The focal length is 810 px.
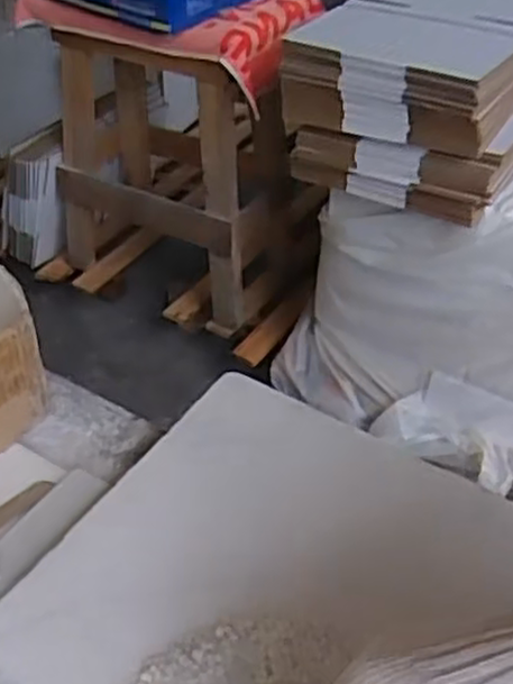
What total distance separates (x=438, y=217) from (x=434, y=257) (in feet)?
0.266

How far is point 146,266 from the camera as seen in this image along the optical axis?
1864 mm

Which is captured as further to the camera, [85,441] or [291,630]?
[85,441]

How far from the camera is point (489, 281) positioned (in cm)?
133.0

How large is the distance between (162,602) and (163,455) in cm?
10.8

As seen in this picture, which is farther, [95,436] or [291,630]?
[95,436]

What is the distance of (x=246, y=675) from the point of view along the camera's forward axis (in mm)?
445

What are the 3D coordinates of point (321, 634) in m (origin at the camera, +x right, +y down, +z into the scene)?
(0.036, 0.167, 0.467)

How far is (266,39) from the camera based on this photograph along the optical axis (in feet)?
4.680

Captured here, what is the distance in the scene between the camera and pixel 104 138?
1873 mm

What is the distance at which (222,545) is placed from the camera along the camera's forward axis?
0.526m

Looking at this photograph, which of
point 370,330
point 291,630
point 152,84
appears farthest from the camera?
point 152,84

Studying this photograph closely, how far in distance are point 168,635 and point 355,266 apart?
1.035m

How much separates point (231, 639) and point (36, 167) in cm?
148.3

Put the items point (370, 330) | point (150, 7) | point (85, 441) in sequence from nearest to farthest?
point (85, 441) < point (150, 7) < point (370, 330)

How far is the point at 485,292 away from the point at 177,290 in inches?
30.15

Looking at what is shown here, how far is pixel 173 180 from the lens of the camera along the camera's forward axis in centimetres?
212.8

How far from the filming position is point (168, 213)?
1593 mm

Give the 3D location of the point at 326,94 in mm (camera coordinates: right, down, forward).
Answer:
(100, -368, 1238)

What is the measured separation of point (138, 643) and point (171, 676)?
37mm

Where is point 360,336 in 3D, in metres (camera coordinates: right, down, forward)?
(0.190, -0.009, 1.541)

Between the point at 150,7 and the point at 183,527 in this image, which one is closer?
the point at 183,527

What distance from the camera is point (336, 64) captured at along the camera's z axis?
121.5cm
